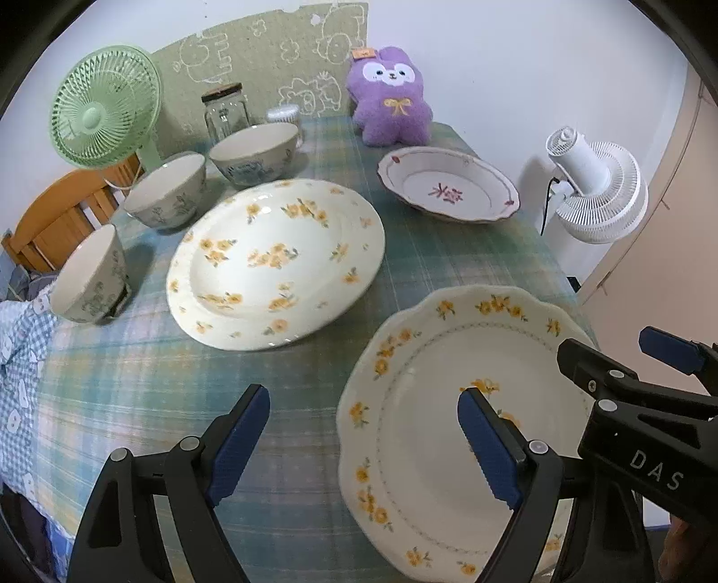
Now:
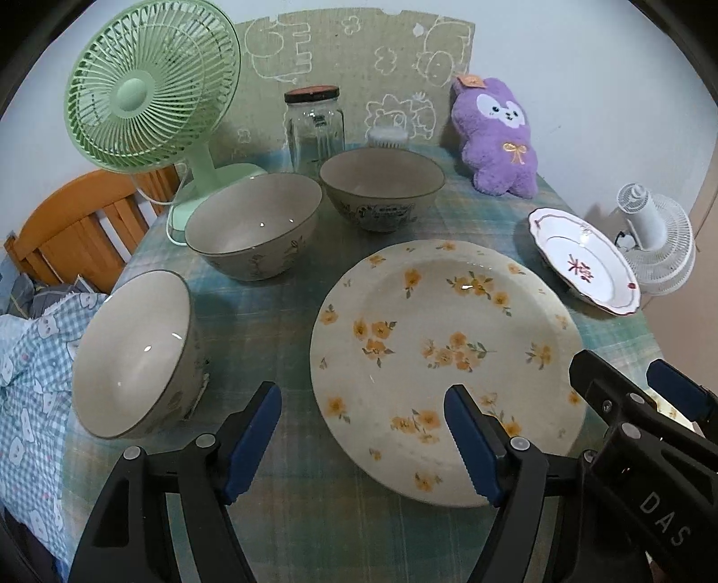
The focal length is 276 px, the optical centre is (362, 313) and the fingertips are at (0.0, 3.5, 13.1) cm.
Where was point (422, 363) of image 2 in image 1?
[245, 264]
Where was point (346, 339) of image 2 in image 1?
[194, 250]
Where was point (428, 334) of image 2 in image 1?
[256, 245]
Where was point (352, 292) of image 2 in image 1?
[208, 223]
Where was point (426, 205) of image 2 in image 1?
[277, 158]
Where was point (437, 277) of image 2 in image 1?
[274, 207]
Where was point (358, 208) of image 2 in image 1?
[227, 170]
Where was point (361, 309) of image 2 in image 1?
[211, 232]
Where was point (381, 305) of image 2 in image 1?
[227, 229]
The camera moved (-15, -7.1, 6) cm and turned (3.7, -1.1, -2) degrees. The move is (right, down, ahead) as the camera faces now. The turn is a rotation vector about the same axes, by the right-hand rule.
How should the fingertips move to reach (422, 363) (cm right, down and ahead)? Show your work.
Match in image 1: (245, 264)
Lens distortion: too large to triangulate
Depth by eye ≈ 19.3 cm
Right of the camera ≈ 4.4 cm
Down from the camera ≈ 3.6 cm
Offset = (right, down, depth) - fingertips = (4.4, 3.6, 19.3) - (0.0, 3.5, 13.1) = (4.4, 0.1, 6.2) cm
Between the fingers? no
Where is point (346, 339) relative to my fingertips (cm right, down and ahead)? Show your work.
Match in image 1: (194, 250)
Lens distortion: too large to triangulate
Depth by eye ≈ 17.8 cm
Right of the camera = (x - centre x) × depth / focal length = (346 - 362) × 17.8 / 276 = -1.0 cm
Down from the camera = (y - centre y) × depth / focal length = (339 - 313) × 17.8 / 276 = 1.7 cm
Offset = (right, down, depth) - fingertips = (-1.0, 1.7, 17.8) - (0.0, 3.5, 13.1) = (-1.0, -1.8, 4.7) cm
Between the fingers? no
